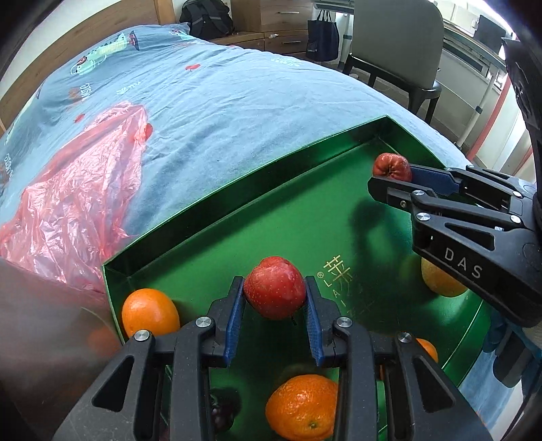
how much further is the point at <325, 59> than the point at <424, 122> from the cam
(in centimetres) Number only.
83.2

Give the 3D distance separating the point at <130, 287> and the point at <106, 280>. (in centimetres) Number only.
2.7

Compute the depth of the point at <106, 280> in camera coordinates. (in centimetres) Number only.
10.9

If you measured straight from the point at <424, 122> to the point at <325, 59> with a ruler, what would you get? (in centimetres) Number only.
132.4

